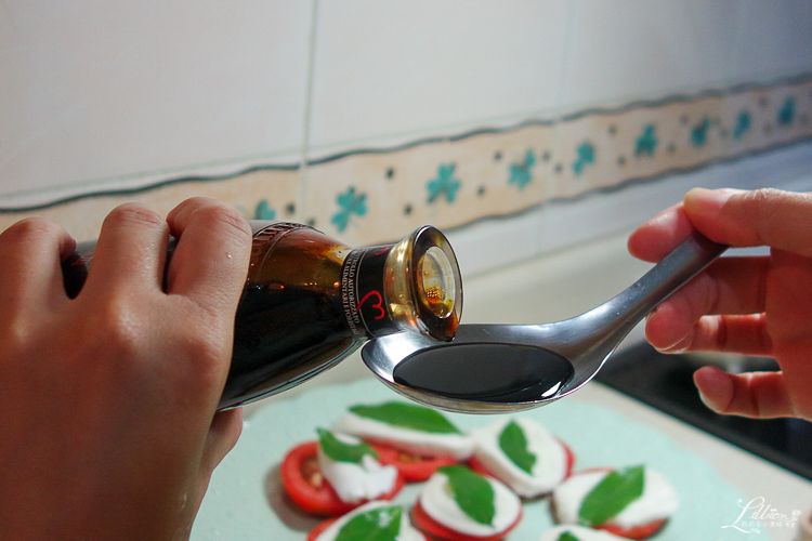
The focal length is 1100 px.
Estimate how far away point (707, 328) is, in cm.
48.0
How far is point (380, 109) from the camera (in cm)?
50.9
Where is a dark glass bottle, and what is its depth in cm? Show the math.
Location: (323, 300)
Opposite edges: (73, 297), (459, 284)
Apparent size = sqrt((459 - 73)^2 + (297 - 284)^2) = 386 px
True size: about 12.2 cm
Distance from the camera = focal length * true size / apparent size = 1100 * 12.2 / 386 = 34.8 cm
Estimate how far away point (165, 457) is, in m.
0.300
